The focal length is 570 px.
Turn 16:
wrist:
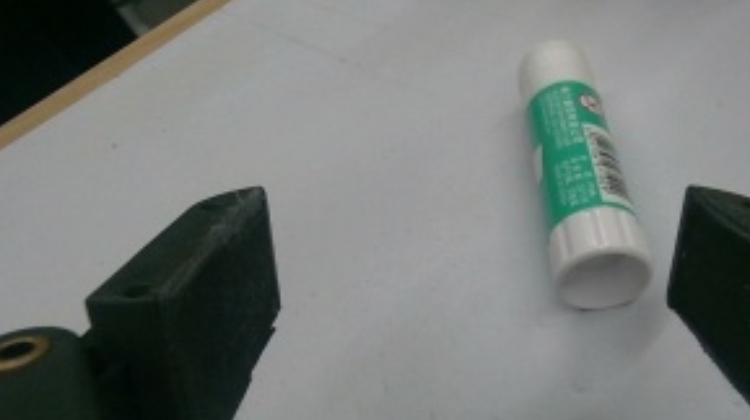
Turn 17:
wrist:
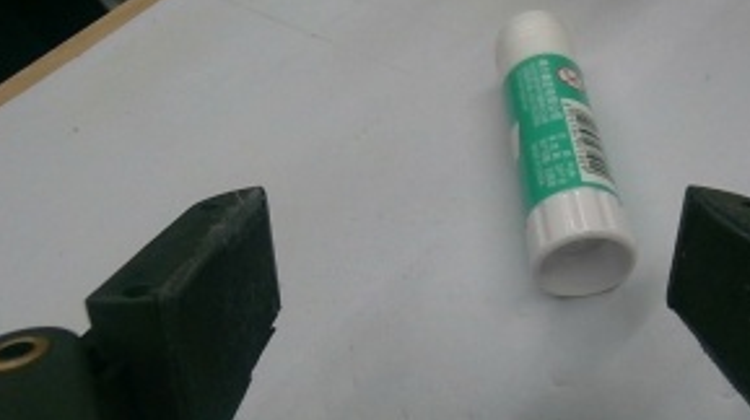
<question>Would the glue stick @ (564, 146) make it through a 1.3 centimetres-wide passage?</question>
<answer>no</answer>
